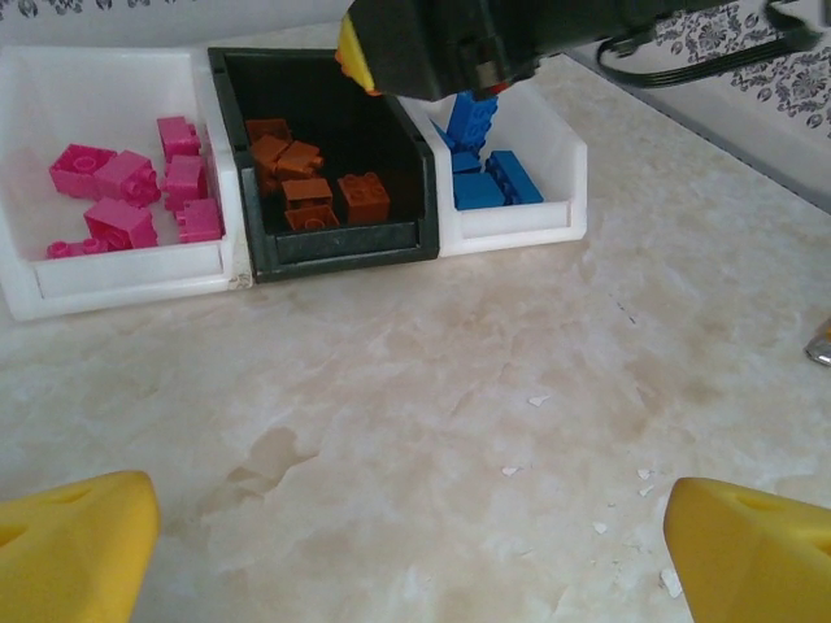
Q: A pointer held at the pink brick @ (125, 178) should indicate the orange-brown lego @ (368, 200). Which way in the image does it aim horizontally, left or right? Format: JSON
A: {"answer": "right"}
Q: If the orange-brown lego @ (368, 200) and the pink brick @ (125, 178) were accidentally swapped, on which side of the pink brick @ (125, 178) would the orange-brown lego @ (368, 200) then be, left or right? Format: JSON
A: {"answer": "left"}
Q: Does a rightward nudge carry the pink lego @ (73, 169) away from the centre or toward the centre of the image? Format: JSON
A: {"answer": "toward the centre"}
